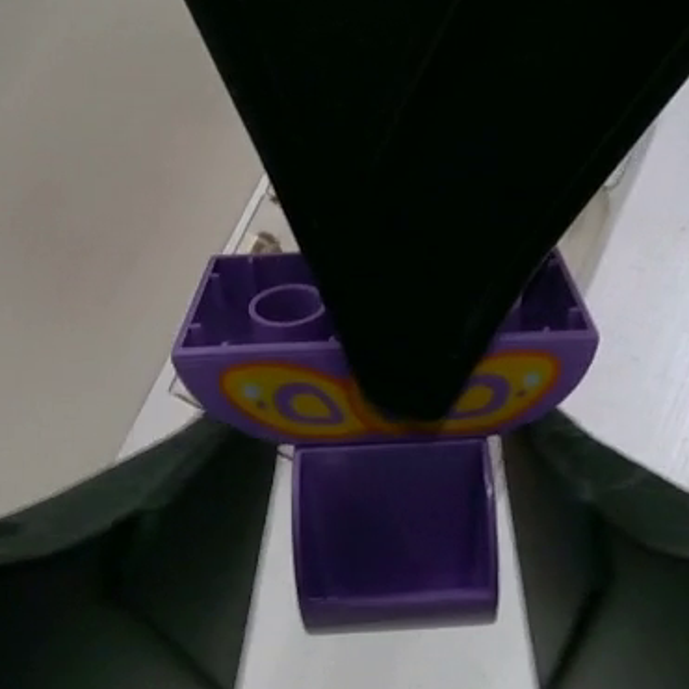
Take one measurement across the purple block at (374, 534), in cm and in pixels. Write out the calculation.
Real span ≈ 3.4 cm
Edge pixels: (294, 538), (495, 529)
Span in pixels = √((495 - 294)² + (538 - 529)²) = 201 px
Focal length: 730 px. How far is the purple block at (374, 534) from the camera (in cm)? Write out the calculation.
Depth = focal length · real span / span in pixels = 730 · 3.4 / 201 = 12.3 cm
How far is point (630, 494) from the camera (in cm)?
8.5
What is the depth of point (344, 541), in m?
0.125
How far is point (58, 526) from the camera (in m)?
0.076
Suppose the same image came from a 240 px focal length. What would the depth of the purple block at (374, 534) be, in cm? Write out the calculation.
Depth = focal length · real span / span in pixels = 240 · 3.4 / 201 = 4.1 cm
